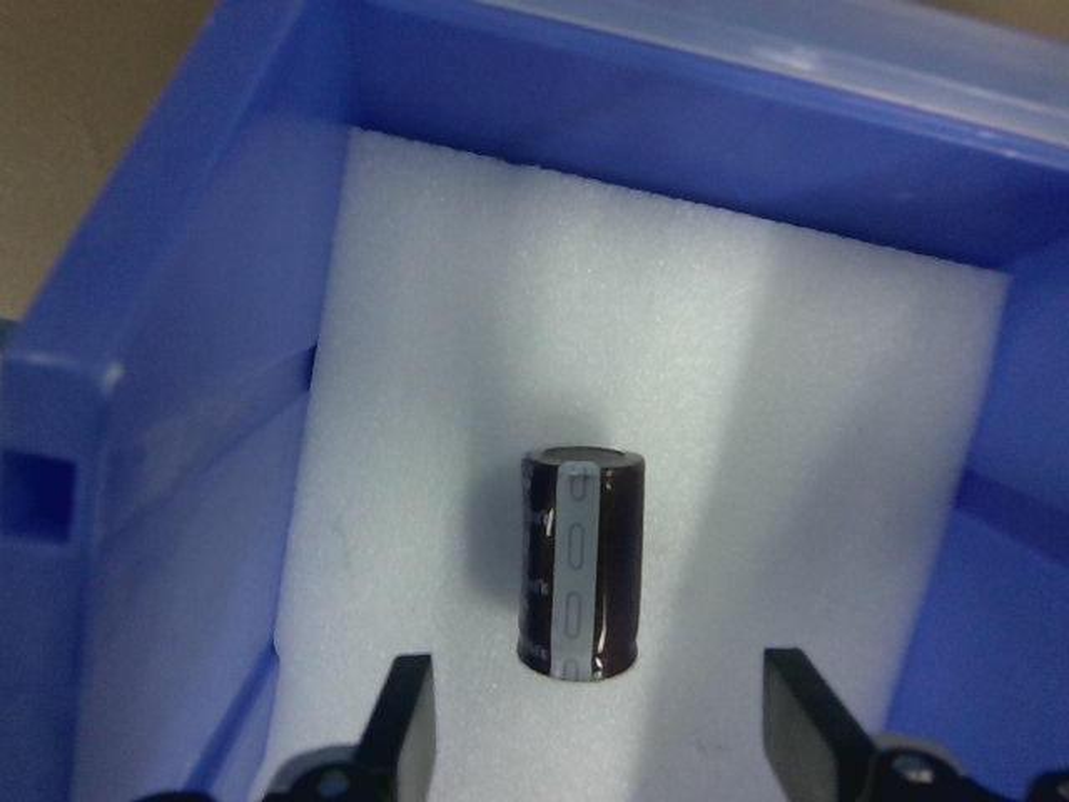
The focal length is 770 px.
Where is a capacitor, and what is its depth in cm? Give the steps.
Position in the image: (580, 592)
Edges: (524, 562), (641, 565)
Apparent span = sqrt((641 - 524)^2 + (565 - 562)^2) = 117 px
True span ≈ 2.9 cm
Depth = focal length * true span / apparent span = 770 * 2.9 / 117 = 19.1 cm
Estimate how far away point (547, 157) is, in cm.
19.8
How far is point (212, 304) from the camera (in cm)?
12.2
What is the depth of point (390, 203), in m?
0.20
